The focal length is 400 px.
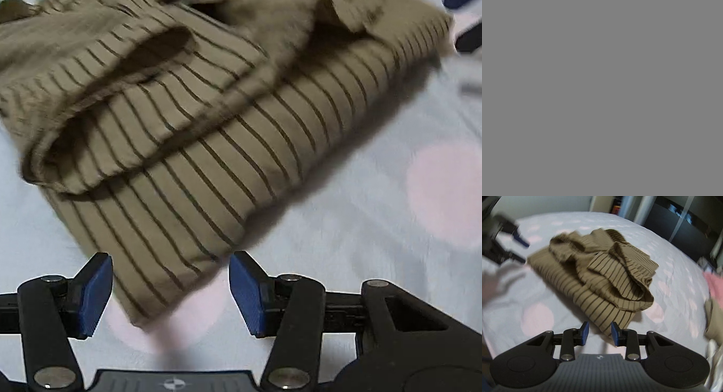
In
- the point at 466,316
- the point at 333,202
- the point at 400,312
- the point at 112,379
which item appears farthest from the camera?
the point at 333,202

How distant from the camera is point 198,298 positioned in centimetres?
19.0

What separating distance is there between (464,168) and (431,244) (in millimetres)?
57

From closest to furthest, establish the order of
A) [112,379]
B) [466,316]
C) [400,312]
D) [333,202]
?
[112,379] < [400,312] < [466,316] < [333,202]

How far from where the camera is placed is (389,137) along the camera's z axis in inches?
9.15

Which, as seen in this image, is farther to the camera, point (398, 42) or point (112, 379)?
point (398, 42)

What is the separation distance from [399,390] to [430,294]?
5.47 inches

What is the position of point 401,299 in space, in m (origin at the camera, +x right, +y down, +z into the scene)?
(0.040, 0.026, 0.091)

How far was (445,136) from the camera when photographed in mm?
226

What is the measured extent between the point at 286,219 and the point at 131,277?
0.087m

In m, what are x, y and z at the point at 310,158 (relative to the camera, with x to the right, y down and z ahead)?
(0.036, -0.019, 0.200)

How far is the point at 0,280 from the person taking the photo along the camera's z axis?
0.674 feet

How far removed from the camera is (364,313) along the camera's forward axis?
0.294ft

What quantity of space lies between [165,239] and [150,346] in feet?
0.177

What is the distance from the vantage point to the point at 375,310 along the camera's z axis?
86 mm

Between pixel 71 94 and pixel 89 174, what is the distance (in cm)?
4.7

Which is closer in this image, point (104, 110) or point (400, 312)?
point (400, 312)

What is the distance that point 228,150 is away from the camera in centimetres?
18.8

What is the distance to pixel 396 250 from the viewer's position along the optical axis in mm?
193

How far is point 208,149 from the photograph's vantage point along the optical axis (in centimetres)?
19.0

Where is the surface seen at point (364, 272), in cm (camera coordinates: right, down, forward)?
(6.2, 3.8, 19.0)

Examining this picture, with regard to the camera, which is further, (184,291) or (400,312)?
(184,291)

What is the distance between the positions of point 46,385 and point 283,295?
62mm
